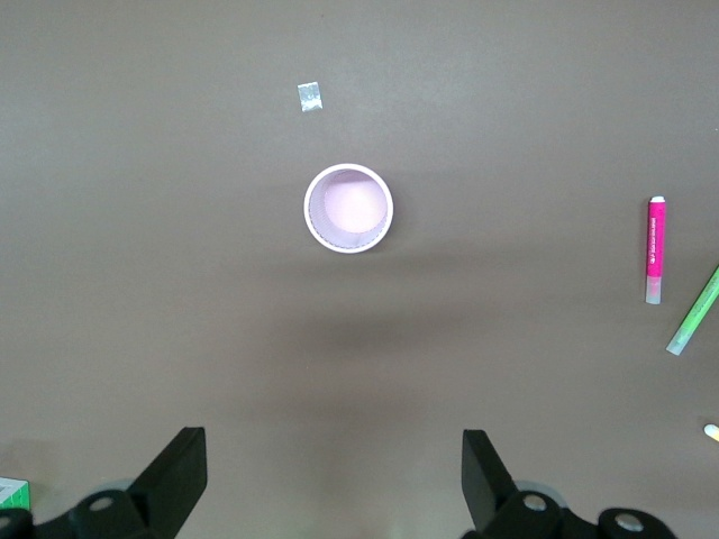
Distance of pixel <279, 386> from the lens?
59.9 centimetres
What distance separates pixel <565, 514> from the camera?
10.1 centimetres
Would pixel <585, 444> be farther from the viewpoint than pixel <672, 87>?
Yes
